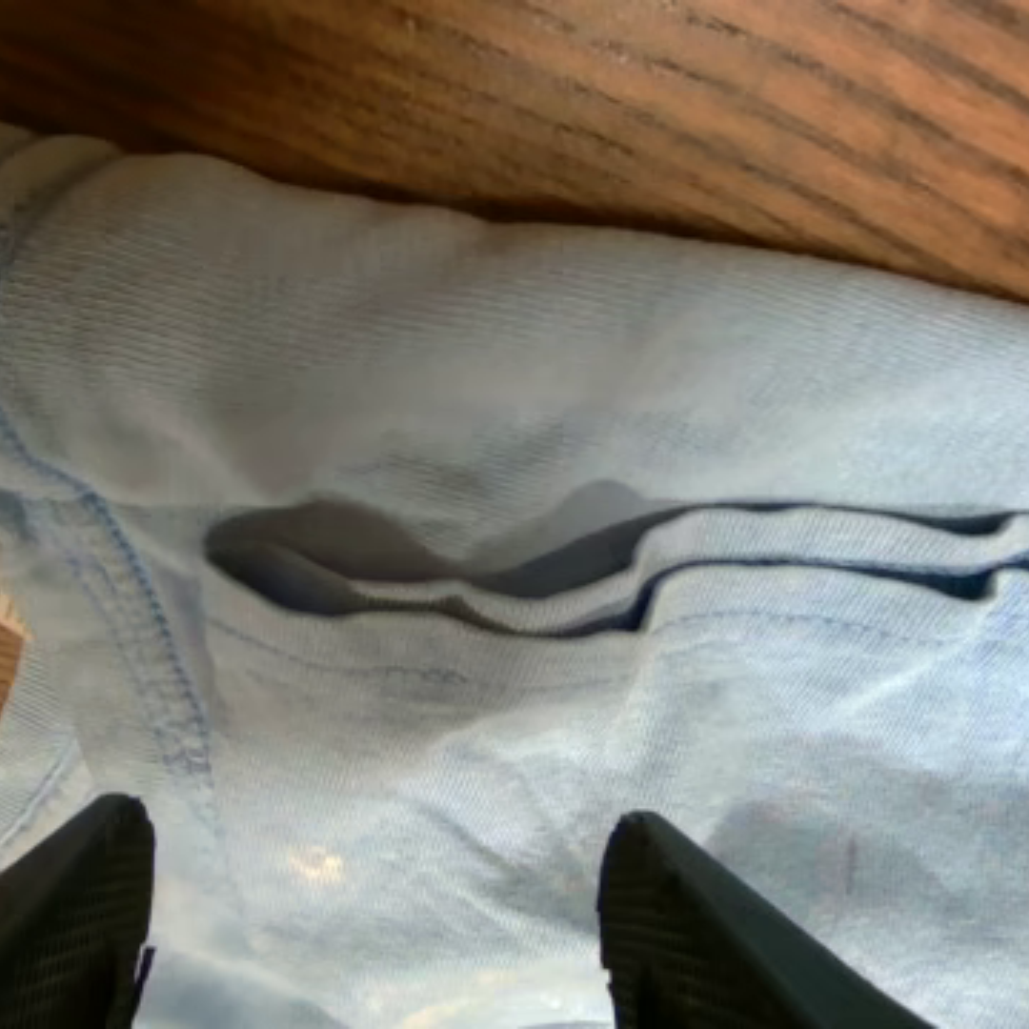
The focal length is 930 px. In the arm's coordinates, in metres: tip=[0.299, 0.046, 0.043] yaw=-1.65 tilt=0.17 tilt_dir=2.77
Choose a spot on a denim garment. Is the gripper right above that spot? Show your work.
Denim garment: at (530, 527)
Spot straight below the gripper: (394, 571)
Gap right in the picture ~ 0.018 m
Gap up in the picture ~ 0.009 m
Picture right, in the arm's axes = (cos(yaw), sin(yaw)) = (cos(-1.65), sin(-1.65)) = (-0.079, -0.997)
Picture up, in the arm's axes = (-sin(yaw), cos(yaw)) = (0.997, -0.079)
Move = gap right * picture right + gap up * picture up = 0.018 * (-0.079, -0.997) + 0.009 * (0.997, -0.079) = (0.008, -0.019) m
Target = tip + move = (0.299, 0.046) + (0.008, -0.019) = (0.307, 0.027) m
Distance to move = sqrt(0.008**2 + (-0.019)**2) = 0.021 m
Lined up (within 0.02 m)? 0.021 >= 0.02, so no
